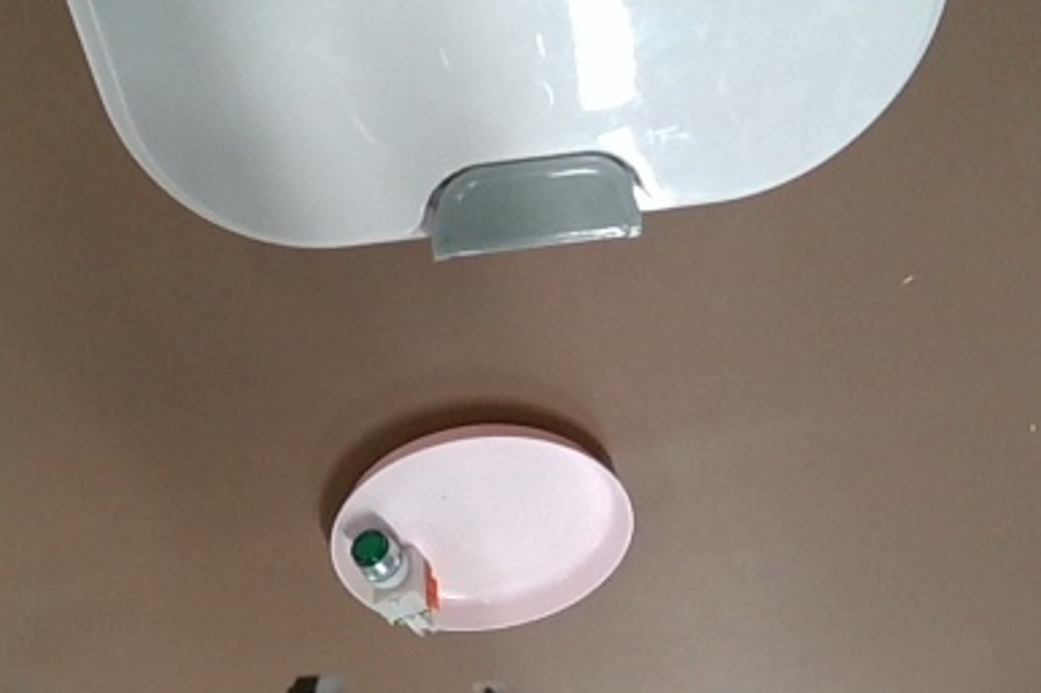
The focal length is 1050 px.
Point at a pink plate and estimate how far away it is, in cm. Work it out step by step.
Position in the image: (521, 521)
Edge pixels: (333, 528), (632, 528)
Apparent size = 632 - 333 = 299 px
Physical size ≈ 18.1 cm
Distance from the camera = focal length * physical size / apparent size = 1050 * 18.1 / 299 = 63.6 cm
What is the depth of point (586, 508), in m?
0.628
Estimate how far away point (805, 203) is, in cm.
50.7
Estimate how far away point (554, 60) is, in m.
0.283
